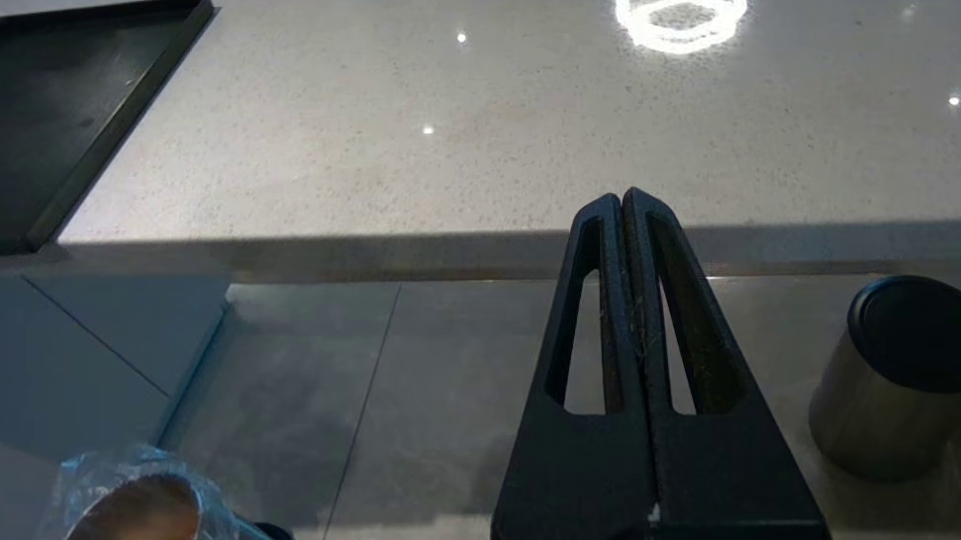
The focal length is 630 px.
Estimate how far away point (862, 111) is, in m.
0.45
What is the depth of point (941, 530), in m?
1.00
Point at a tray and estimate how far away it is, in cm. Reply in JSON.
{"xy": [48, 89], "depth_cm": 58.6}
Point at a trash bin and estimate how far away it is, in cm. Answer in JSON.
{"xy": [918, 348], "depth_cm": 89.6}
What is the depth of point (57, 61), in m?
0.62
